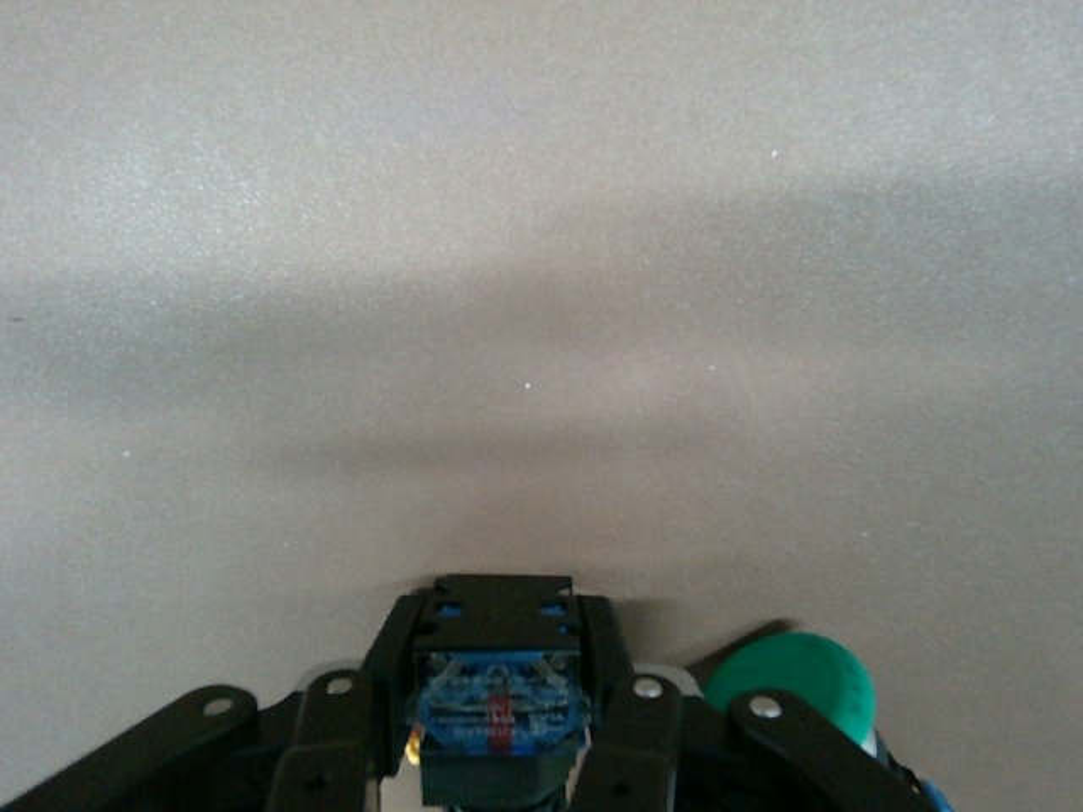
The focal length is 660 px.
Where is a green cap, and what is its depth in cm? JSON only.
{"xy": [802, 663], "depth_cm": 13.2}
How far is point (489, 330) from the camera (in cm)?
13.7
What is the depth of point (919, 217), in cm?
12.6
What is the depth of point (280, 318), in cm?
14.0
